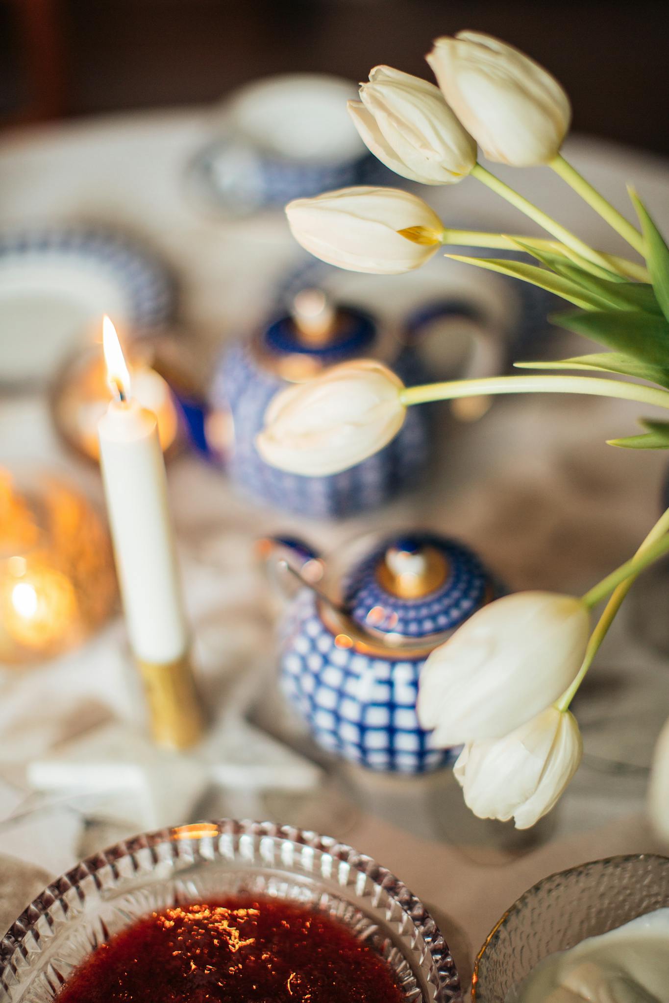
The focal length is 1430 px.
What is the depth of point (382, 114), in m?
0.508
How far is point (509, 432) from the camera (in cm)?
83.8
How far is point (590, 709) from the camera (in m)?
0.665
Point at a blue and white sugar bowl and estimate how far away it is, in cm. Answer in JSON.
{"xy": [373, 642], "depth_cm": 61.7}
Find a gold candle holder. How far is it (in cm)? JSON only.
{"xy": [173, 702], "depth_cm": 64.6}
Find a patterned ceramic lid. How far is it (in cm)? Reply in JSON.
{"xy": [415, 586], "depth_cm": 62.1}
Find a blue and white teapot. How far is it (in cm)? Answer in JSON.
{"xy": [304, 361], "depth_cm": 73.1}
